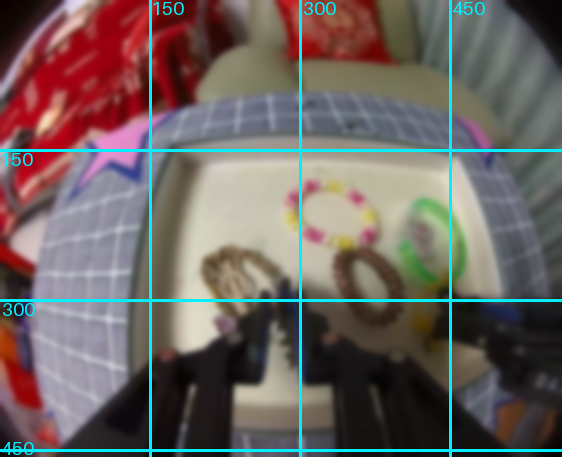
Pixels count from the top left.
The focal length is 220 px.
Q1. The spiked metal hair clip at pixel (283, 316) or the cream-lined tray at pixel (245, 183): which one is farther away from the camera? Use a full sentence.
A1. Of the two, the spiked metal hair clip at pixel (283, 316) and the cream-lined tray at pixel (245, 183), the farther is the cream-lined tray.

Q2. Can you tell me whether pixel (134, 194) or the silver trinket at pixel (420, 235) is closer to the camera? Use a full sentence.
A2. Out of pixel (134, 194) and the silver trinket at pixel (420, 235), closest to the camera is the silver trinket at pixel (420, 235).

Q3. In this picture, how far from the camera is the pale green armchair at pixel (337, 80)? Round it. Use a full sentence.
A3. From the viewpoint of this photo, the pale green armchair at pixel (337, 80) is 45cm away.

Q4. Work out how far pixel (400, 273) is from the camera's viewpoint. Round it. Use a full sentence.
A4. The camera is separated from pixel (400, 273) by 15cm.

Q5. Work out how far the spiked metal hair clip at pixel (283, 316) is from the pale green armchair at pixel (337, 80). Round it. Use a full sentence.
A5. Measured point to point, the spiked metal hair clip at pixel (283, 316) and the pale green armchair at pixel (337, 80) are 59cm apart.

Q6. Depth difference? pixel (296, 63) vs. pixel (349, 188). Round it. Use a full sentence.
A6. Seen from the camera, pixel (296, 63) lies further off than pixel (349, 188) by about 35cm.

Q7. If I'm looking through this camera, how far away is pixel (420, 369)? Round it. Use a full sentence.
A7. Looking through the camera, pixel (420, 369) is about 6cm away.

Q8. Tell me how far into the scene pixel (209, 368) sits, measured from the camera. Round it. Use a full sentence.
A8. The estimated depth of pixel (209, 368) from the camera is 6cm.

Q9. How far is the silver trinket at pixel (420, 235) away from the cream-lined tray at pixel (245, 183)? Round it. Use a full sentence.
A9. A straight line from the silver trinket at pixel (420, 235) to the cream-lined tray at pixel (245, 183) would be 15cm long.

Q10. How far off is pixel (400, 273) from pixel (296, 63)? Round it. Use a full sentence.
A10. Pixel (296, 63) and pixel (400, 273) sit about 70cm from each other.

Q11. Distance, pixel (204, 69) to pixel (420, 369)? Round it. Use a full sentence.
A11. The vector from pixel (204, 69) to pixel (420, 369) has a length of 74cm.

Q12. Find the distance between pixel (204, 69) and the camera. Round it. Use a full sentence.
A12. From where the picture was taken, pixel (204, 69) is about 46cm away.

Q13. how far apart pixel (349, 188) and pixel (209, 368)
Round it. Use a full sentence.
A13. The segment joining pixel (349, 188) and pixel (209, 368) has a length of 16cm.

